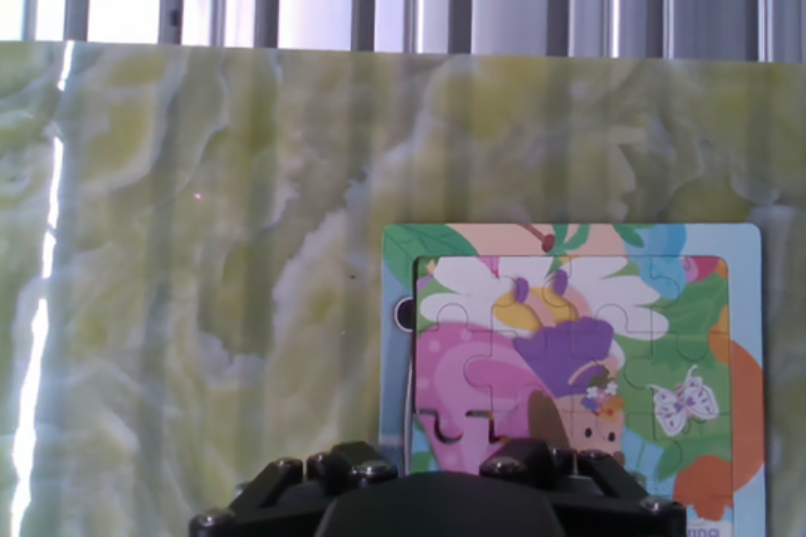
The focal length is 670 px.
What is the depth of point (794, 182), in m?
0.27
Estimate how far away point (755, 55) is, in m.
0.27
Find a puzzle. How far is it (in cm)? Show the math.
Pixel: (576, 343)
Edges: (384, 379), (762, 381)
Size in pixels = √((762 - 384)² + (381 - 379)²) = 378 px
True size ≈ 14.5 cm
Distance = focal length · true size / size in pixels = 670 · 14.5 / 378 = 25.7 cm
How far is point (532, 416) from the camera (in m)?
0.26
